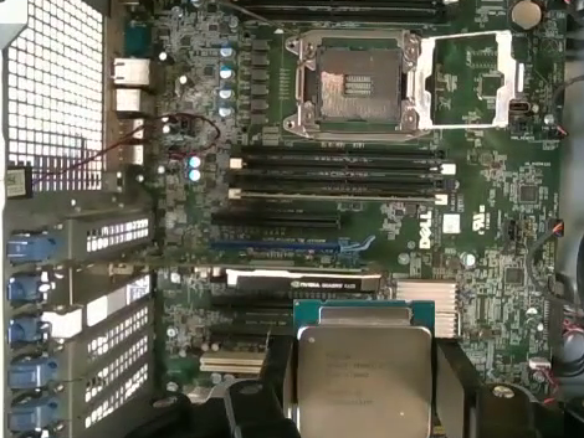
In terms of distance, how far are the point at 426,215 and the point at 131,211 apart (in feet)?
0.653

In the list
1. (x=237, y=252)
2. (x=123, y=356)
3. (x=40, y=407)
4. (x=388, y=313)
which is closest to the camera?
(x=388, y=313)

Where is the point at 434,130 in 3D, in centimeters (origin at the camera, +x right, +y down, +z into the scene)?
(9.9, -6.2, 33.5)

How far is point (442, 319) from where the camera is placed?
1.108ft

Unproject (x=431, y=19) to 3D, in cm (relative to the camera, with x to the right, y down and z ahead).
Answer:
(9.6, -13.7, 32.5)

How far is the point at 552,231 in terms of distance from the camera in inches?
12.50

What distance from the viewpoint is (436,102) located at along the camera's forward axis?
33.3cm

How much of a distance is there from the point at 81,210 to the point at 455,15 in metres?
0.270

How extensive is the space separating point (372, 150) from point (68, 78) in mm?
191

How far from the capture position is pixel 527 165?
33.2 centimetres

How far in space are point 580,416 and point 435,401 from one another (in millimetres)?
59

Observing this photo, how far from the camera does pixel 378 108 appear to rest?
335mm

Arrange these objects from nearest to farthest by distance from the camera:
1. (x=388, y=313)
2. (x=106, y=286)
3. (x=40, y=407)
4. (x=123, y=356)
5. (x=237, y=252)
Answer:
(x=388, y=313) < (x=40, y=407) < (x=106, y=286) < (x=123, y=356) < (x=237, y=252)

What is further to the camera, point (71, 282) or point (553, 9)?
point (553, 9)

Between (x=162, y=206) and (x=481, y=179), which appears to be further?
(x=162, y=206)

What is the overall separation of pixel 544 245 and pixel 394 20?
19.0 cm

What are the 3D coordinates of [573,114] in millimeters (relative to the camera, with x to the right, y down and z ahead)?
(204, -76, 339)

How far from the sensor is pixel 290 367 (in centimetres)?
14.4

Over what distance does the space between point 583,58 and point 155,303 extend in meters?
0.357

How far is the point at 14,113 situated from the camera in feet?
0.770

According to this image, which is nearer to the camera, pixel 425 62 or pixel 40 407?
pixel 40 407

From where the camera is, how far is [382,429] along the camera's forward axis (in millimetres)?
156

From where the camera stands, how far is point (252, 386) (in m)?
0.116
